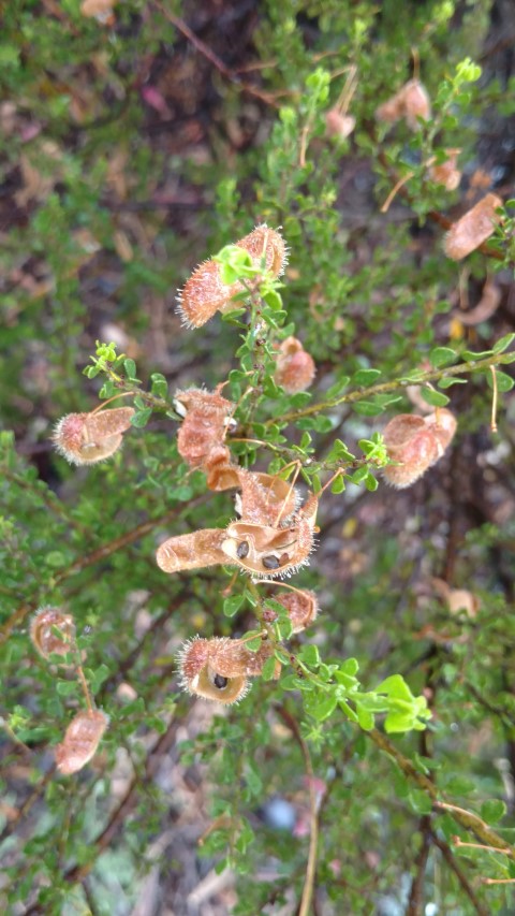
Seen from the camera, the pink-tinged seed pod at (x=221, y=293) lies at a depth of 21 centimeters.
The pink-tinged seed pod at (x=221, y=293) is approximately 1 centimeter in width.
